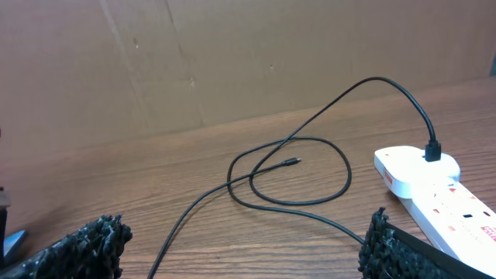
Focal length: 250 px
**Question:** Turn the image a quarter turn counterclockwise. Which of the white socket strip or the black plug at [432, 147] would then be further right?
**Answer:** The white socket strip

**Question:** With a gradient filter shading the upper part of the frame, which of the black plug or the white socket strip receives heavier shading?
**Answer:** The black plug

